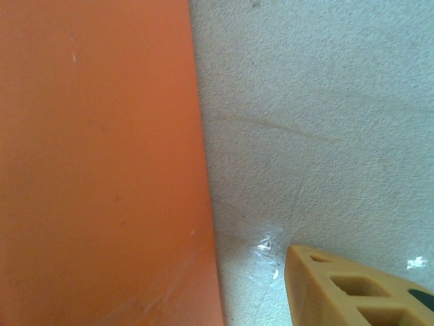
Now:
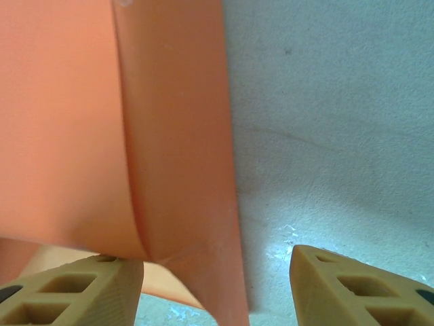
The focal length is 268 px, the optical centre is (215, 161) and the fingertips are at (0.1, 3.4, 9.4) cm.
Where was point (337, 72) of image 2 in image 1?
[327, 27]
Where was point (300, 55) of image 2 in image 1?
[273, 7]
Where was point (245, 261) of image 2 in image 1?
[222, 288]
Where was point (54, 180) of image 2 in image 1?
out of view
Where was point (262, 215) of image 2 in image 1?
[238, 230]
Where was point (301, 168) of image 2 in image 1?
[284, 166]
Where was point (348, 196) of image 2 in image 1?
[351, 202]
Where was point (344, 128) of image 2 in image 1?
[341, 108]
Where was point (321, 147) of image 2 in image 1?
[310, 137]
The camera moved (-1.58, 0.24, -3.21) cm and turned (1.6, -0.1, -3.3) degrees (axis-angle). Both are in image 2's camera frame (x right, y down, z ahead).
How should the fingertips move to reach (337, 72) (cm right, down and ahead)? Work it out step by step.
In image 1: (327, 27)
Lens distortion: small
Corrected for the turn = (327, 27) rotated by (-1.6, 0.1, 3.3) degrees = (333, 43)
Disparity in y = 43 - 72 = -29 px
Pixels from centre = 43 - 161 = -118 px
Depth = (focal length × move down - pixels from centre × move ahead) / disparity = (268 × 0.24 - (-118) × (-3.21)) / (-29) = (64.32 - 378.78) / (-29) = -314.46 / (-29) = 10.8 cm
Right of the camera = (x - centre x) × depth / focal length = (337 - 215) × 10.8 / 268 = 4.9 cm
Down from the camera = (y - centre y) × depth / focal length = (72 - 161) × 10.8 / 268 = -3.6 cm
Offset = (right, down, depth) - fingertips = (4.9, -3.6, 10.8) - (0.1, 3.4, 9.4) = (4.8, -7.0, 1.4) cm
If I closed now, would that point be between the fingertips? no
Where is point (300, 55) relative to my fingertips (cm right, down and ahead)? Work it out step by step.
In image 1: (273, 7)
Lens distortion: small
Corrected for the turn = (273, 7) rotated by (-1.6, 0.1, 3.3) degrees = (281, 20)
Disparity in y = 20 - 55 = -35 px
Pixels from centre = 20 - 161 = -141 px
Depth = (focal length × move down - pixels from centre × move ahead) / disparity = (268 × 0.24 - (-141) × (-3.21)) / (-35) = (64.32 - 452.61) / (-35) = -388.29 / (-35) = 11.1 cm
Right of the camera = (x - centre x) × depth / focal length = (300 - 215) × 11.1 / 268 = 3.5 cm
Down from the camera = (y - centre y) × depth / focal length = (55 - 161) × 11.1 / 268 = -4.4 cm
Offset = (right, down, depth) - fingertips = (3.5, -4.4, 11.1) - (0.1, 3.4, 9.4) = (3.4, -7.8, 1.7) cm
If I closed now, would that point be between the fingertips? no
